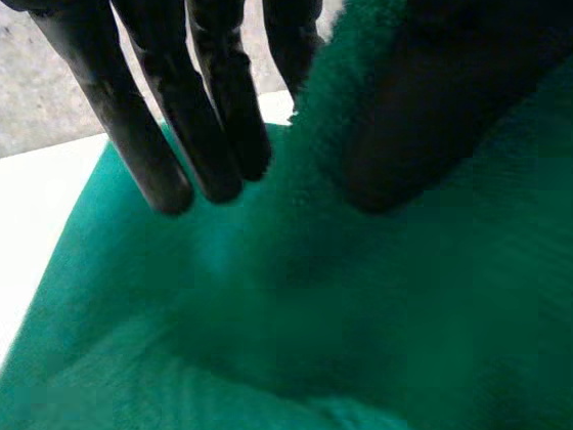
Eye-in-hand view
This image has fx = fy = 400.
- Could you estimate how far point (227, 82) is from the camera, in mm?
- ~135 mm.
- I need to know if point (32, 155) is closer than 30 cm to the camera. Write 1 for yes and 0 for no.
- 0
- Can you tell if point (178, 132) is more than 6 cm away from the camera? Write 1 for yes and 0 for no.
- 1
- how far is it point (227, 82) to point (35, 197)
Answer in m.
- ~0.349 m.
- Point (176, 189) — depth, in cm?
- ~12.2 cm.
